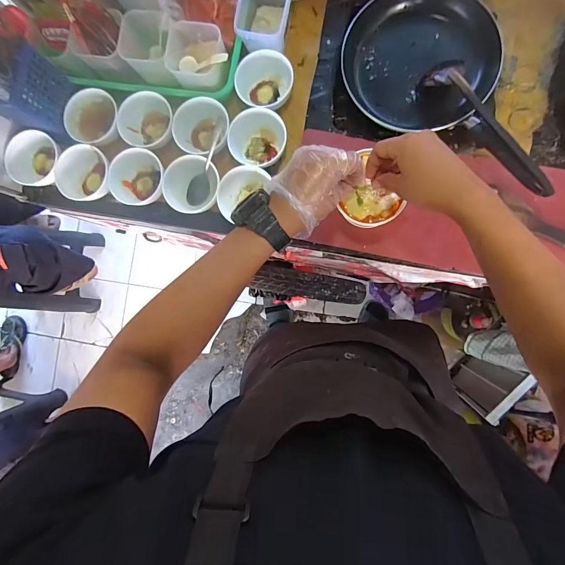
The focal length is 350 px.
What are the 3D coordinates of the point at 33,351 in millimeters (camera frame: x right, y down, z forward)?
(-1086, 298, 1598)

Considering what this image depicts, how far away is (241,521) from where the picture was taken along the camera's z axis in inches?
7.92

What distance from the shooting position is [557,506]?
21.3cm

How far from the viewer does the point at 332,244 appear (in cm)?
56.0

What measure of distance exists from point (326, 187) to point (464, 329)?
0.921 meters

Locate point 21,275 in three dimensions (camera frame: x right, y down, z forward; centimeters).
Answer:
(-74.4, -2.2, 103.8)

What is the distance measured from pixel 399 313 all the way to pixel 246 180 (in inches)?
30.63

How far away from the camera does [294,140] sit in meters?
0.588

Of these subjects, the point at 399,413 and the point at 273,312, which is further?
the point at 273,312

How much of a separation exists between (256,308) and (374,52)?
1.062 metres

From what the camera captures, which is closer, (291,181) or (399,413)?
(399,413)

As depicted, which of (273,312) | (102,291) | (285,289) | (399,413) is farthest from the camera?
(102,291)

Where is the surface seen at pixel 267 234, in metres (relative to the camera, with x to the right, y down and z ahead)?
(-0.016, -0.056, 0.401)

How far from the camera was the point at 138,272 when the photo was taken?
62.28 inches

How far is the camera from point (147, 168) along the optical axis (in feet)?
1.989

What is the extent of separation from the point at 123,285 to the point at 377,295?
45.62 inches

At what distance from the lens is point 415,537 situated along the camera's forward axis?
0.628 ft

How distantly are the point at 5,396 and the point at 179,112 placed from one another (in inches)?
65.29

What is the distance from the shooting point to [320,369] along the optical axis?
0.377 meters

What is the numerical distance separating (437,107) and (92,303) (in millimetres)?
1521

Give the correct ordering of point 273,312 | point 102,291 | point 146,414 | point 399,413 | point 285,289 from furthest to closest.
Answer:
point 102,291
point 273,312
point 285,289
point 146,414
point 399,413

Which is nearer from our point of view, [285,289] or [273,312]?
[285,289]

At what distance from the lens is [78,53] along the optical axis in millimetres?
564
